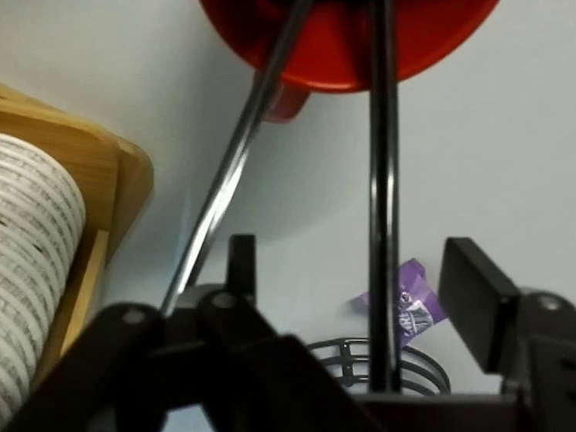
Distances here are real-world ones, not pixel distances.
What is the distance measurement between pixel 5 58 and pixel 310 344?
27.9cm

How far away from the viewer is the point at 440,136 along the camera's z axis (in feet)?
1.034

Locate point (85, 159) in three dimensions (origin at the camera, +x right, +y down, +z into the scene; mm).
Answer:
(-96, -27, 263)

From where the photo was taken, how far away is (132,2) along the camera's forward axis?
25.6 cm

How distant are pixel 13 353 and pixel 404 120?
0.715 ft

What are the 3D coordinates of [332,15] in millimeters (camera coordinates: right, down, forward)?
(14, -62, 176)

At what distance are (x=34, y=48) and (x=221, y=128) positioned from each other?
0.330 ft

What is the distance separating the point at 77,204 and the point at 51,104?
0.056 meters

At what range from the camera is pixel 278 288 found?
38.3 centimetres

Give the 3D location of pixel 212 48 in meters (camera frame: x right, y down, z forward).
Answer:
(-0.037, -0.081, 0.272)

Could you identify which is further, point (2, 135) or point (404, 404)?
point (2, 135)

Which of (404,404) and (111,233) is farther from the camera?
(111,233)

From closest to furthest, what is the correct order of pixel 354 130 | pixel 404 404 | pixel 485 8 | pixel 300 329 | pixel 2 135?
pixel 404 404 → pixel 485 8 → pixel 2 135 → pixel 354 130 → pixel 300 329

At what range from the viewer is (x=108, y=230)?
29.5 cm

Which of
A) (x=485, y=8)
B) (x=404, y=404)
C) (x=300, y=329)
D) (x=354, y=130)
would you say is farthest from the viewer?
(x=300, y=329)

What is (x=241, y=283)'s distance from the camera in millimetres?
134

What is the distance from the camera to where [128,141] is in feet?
0.982

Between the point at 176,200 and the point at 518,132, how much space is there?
193 mm

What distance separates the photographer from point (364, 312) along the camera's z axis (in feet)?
1.326

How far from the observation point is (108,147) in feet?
0.856

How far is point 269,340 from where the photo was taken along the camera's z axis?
0.102 meters

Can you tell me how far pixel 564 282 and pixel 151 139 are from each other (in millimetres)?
288

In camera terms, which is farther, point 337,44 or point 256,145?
point 256,145
